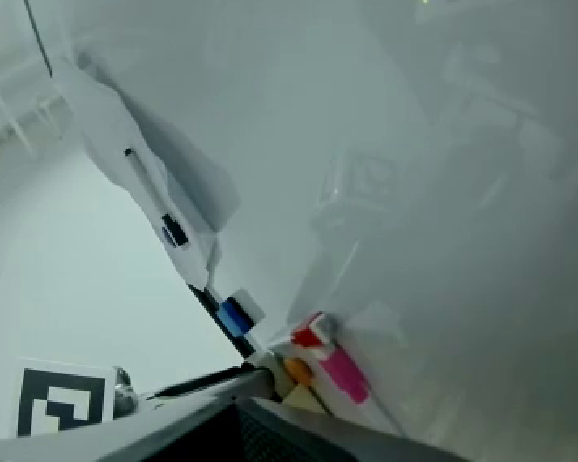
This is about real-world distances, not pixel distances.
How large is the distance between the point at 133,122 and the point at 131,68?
37 millimetres

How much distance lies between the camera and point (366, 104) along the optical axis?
0.06 metres

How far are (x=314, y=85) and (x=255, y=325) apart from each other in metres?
0.21

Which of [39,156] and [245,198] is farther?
[39,156]

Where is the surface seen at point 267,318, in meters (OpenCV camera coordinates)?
(-0.015, 0.069, 0.185)

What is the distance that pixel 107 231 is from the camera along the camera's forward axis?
4.385 feet

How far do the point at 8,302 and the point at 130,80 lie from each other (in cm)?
189.0

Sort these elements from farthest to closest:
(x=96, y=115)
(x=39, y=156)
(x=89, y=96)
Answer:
(x=39, y=156) → (x=96, y=115) → (x=89, y=96)

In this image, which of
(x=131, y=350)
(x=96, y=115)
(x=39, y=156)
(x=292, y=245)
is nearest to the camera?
(x=292, y=245)

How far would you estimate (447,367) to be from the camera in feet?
0.24

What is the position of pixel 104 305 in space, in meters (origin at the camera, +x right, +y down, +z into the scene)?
(-1.100, 0.419, 1.149)

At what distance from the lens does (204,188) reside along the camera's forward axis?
0.14 m

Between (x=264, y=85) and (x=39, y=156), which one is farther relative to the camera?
(x=39, y=156)

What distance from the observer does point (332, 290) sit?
10.3 cm

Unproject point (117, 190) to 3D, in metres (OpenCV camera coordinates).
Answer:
(-1.185, -0.337, 1.475)

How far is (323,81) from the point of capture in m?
0.06

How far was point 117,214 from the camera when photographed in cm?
140.7

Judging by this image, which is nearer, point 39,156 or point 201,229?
point 201,229

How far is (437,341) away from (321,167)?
2.59 inches

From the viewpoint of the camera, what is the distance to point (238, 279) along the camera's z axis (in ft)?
0.61

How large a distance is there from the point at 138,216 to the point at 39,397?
65.10 inches

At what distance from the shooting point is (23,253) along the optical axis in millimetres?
1037

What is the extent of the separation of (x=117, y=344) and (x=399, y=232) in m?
1.58
